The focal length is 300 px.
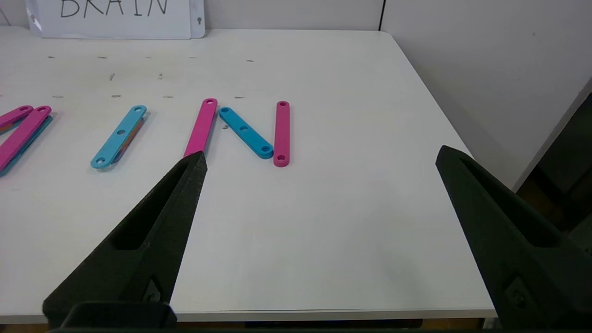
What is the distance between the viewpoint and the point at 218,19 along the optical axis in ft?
2.105

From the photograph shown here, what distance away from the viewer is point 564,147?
3.920 feet

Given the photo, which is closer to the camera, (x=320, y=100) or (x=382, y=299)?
(x=382, y=299)

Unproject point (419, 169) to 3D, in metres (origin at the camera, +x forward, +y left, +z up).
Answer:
(0.334, -0.135, 0.000)

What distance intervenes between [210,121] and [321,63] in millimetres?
257

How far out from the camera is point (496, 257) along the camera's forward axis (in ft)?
0.285

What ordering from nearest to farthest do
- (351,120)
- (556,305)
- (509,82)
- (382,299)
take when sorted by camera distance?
(556,305)
(382,299)
(351,120)
(509,82)

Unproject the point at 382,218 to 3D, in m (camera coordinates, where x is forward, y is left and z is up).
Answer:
(0.284, -0.080, -0.046)

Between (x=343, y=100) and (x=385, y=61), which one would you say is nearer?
(x=343, y=100)

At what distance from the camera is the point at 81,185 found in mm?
306

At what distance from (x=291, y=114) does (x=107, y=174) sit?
230 mm

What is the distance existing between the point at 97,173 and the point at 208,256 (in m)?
0.171

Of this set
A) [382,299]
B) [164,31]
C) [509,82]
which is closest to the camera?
[382,299]

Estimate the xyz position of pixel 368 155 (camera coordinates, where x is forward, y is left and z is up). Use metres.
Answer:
(0.351, -0.083, 0.016)

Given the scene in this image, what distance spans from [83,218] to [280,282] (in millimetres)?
193

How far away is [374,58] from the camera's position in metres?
0.559

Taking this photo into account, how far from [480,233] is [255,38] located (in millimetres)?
619

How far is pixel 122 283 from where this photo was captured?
6.8 cm

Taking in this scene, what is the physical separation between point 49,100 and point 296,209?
40.6 cm

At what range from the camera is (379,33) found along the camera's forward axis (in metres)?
0.653

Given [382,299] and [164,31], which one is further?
[164,31]

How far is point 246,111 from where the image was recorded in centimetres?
41.5

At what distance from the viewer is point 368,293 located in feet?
0.753
